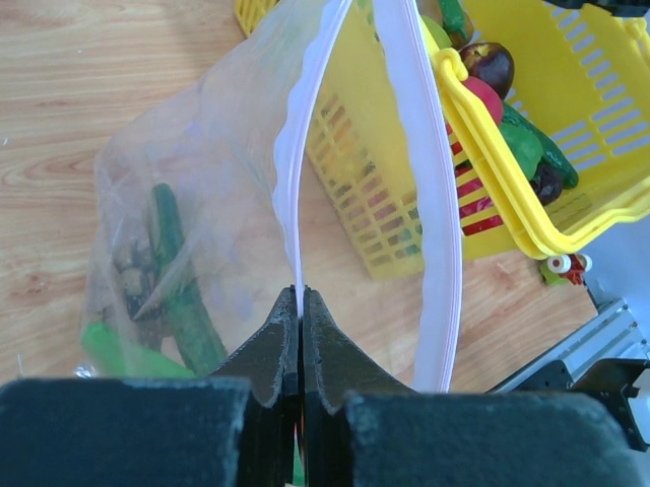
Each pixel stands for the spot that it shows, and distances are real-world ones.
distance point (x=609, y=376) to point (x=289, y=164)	47 centimetres
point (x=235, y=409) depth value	3 centimetres
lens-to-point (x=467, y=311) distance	56 centimetres
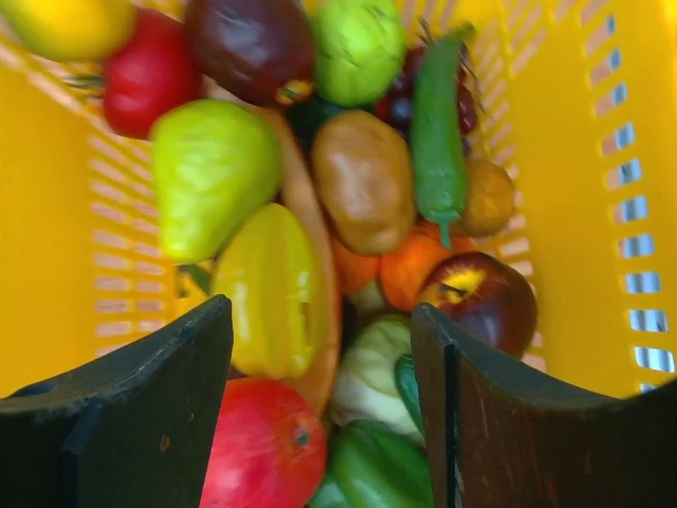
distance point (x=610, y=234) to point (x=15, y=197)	28 centimetres
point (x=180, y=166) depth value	23 centimetres
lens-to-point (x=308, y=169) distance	29 centimetres
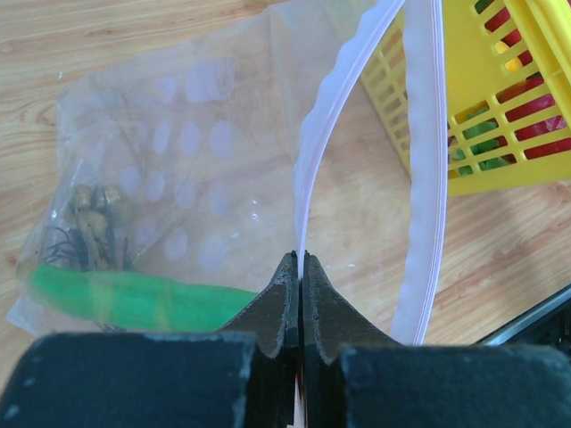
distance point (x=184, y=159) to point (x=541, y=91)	31 centimetres
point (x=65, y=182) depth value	35 centimetres
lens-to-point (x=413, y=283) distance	16 centimetres
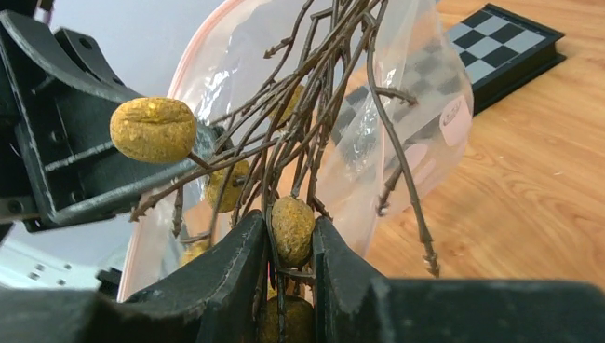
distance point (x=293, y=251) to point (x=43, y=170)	13 centimetres
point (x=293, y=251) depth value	12 centimetres
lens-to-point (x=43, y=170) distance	17 centimetres
